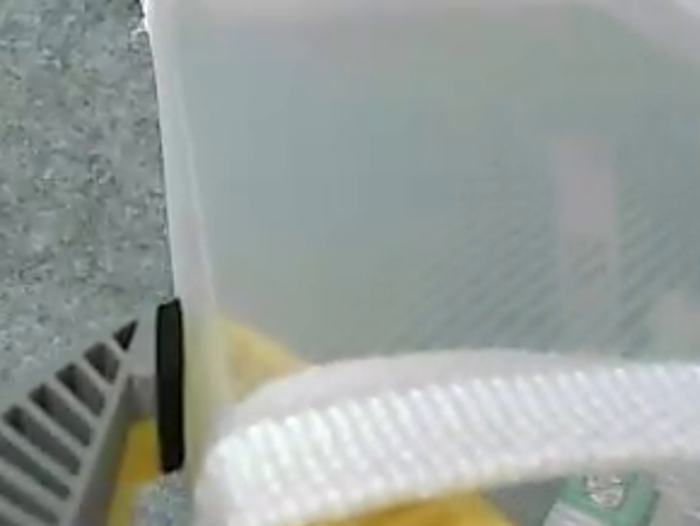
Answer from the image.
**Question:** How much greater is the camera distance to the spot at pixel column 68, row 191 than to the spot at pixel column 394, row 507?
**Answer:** I'd say 18.7 cm.

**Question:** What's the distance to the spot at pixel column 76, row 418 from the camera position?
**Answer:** The depth is 8.3 cm.

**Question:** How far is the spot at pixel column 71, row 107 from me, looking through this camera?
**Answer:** Estimated at 26.4 cm.

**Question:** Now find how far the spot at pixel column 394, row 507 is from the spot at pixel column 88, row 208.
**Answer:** Approximately 20.2 cm.

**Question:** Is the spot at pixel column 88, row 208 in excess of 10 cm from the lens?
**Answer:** Yes.

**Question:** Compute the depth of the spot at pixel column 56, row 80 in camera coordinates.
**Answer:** Its depth is about 26.3 cm.

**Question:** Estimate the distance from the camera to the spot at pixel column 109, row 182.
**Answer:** I'd estimate 26.5 cm.

